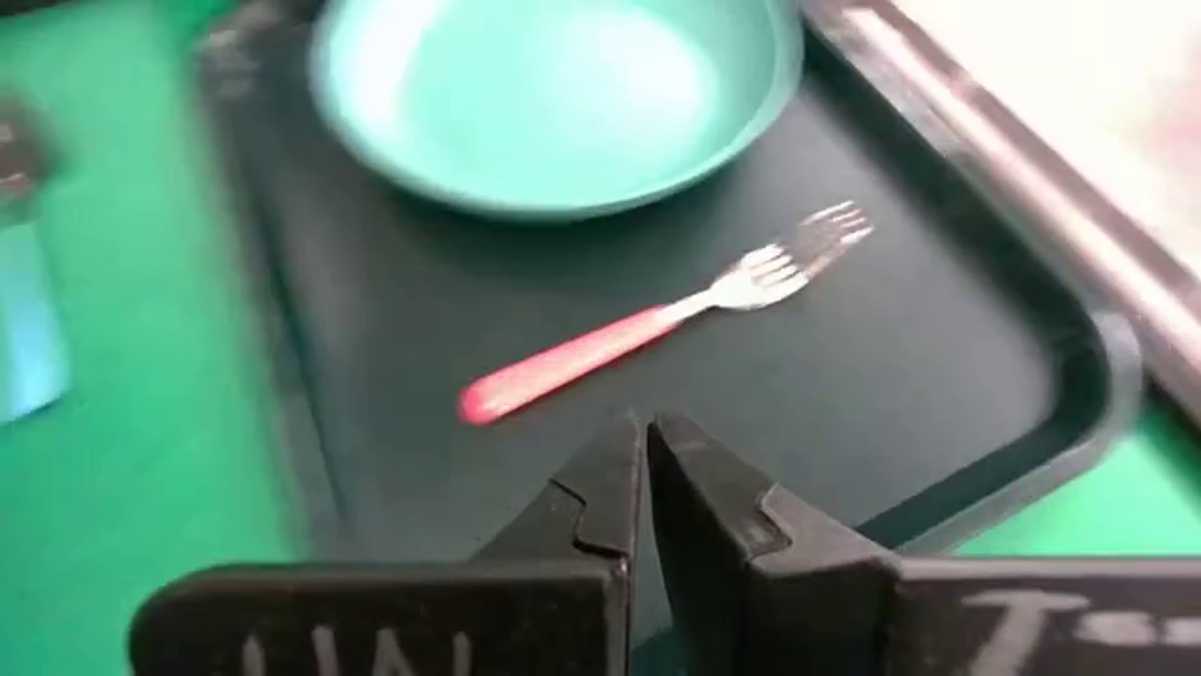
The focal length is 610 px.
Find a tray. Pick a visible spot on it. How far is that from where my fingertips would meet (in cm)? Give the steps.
Where the fingertips would meet: at (658, 439), depth ≈ 10.9 cm
Tray: at (924, 391), depth ≈ 27.4 cm
Ahead = object depth - fingertip depth = 27.4 - 10.9 = 16.5 cm
Right of the fingertips ≈ 13.6 cm
Down from the fingertips ≈ 0.7 cm
Distance = √(ahead² + right² + down²) = √(16.5² + 13.6² + 0.7²) = 21.4 cm
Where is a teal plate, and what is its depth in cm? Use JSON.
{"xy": [539, 109], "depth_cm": 34.7}
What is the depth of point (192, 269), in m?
0.309
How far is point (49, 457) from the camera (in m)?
0.266
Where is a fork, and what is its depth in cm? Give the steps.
Position in the image: (781, 265)
Edge pixels: (465, 421), (867, 222)
Span in the image = √((867 - 465)² + (421 - 222)²) = 449 px
True span ≈ 22.4 cm
Distance = focal length × true span / span in the image = 610 × 22.4 / 449 = 30.4 cm
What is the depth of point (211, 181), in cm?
33.3
